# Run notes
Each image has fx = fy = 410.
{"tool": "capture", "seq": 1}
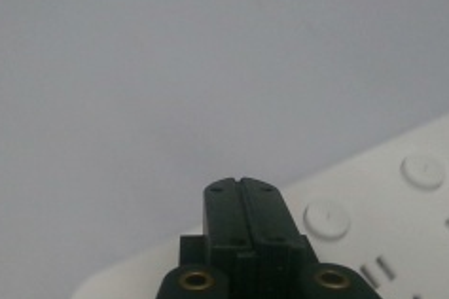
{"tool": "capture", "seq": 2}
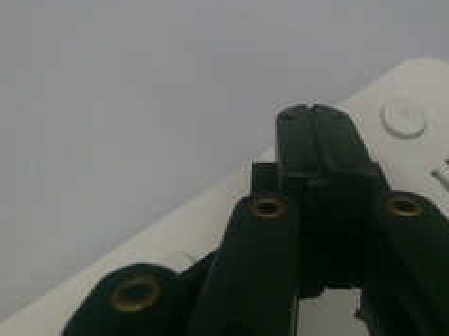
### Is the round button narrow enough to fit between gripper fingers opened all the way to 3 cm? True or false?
True.

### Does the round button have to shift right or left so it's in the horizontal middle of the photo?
Left.

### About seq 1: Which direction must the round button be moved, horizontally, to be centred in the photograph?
Left.

